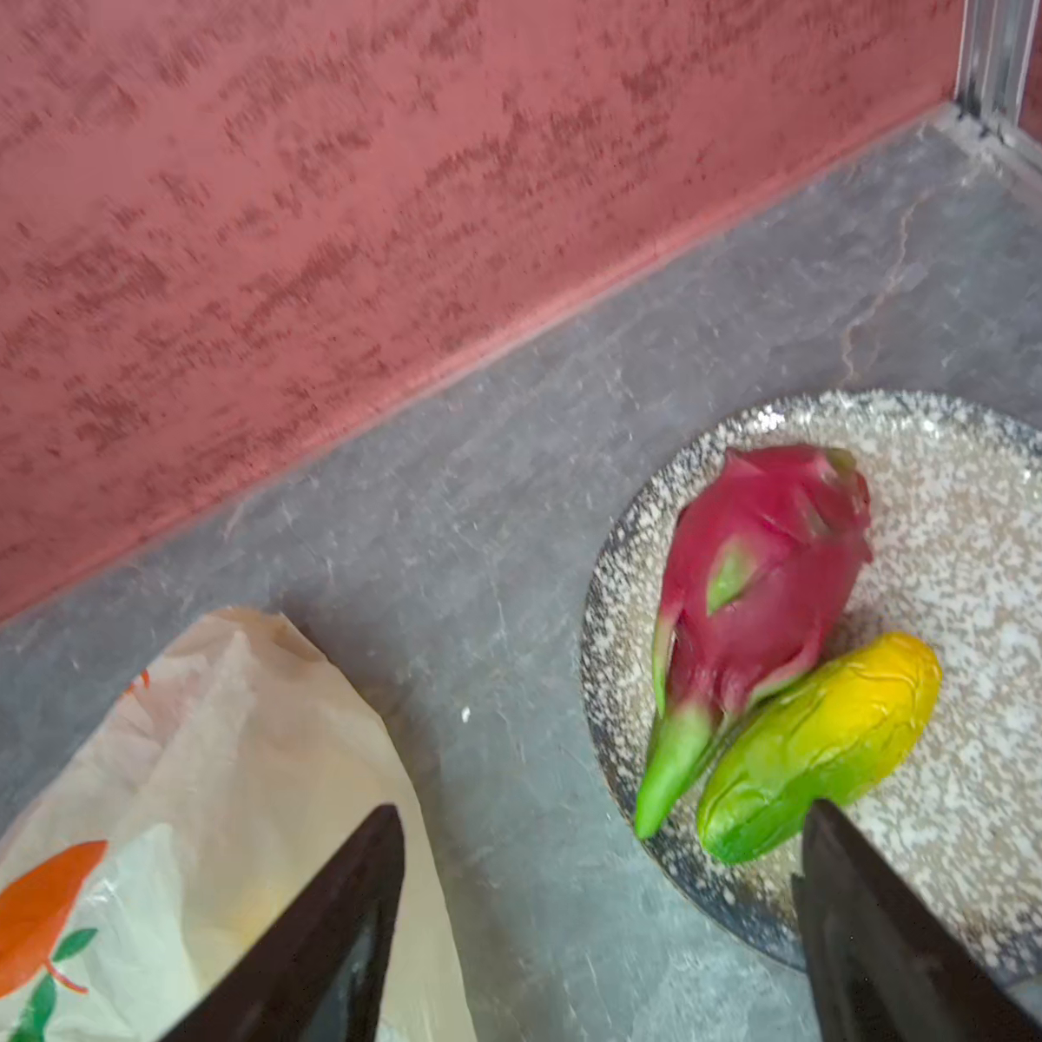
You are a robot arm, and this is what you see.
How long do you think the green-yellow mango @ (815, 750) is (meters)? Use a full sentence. The actual length of the green-yellow mango @ (815, 750) is close to 0.119 meters.
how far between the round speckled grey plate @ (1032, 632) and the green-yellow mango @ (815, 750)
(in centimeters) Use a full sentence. A string stretched from the round speckled grey plate @ (1032, 632) to the green-yellow mango @ (815, 750) would measure 11.9 centimeters.
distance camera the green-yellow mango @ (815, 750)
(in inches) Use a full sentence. The camera sees the green-yellow mango @ (815, 750) at a depth of 9.5 inches.
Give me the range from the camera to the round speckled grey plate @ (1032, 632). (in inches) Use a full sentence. In camera coordinates, the round speckled grey plate @ (1032, 632) has a depth of 10.6 inches.
